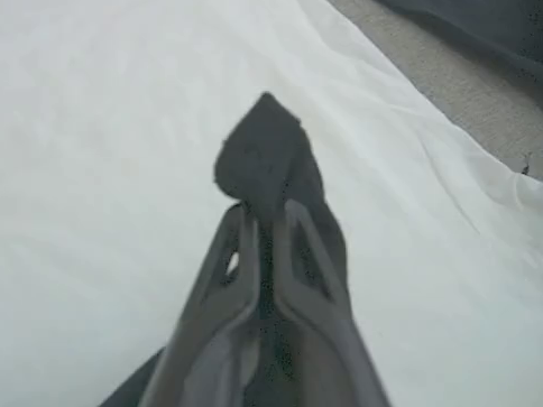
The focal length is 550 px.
depth at pixel 238,45: 266 mm
depth at pixel 408,129: 255 mm
pixel 118,63 depth value: 250 mm
